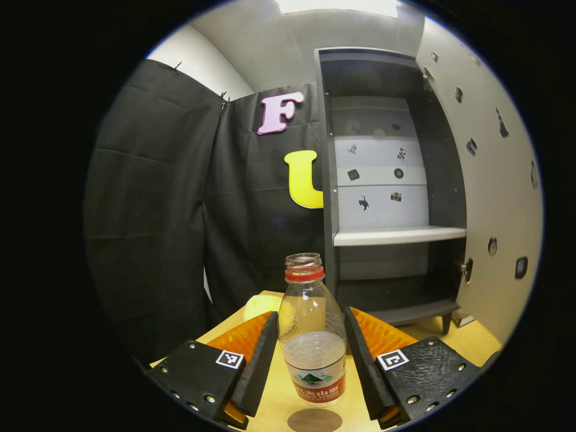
[INFO] the point at (274,278) vs the point at (345,93) farther: The point at (274,278)
[INFO] straight-line distance the point at (178,167) to the point at (241,266): 0.719 meters
[INFO] range to the point at (241,266): 0.991 meters
[INFO] the point at (362,111) depth value: 0.619 meters
[INFO] distance the point at (362,111) to the point at (274,278): 0.967 meters
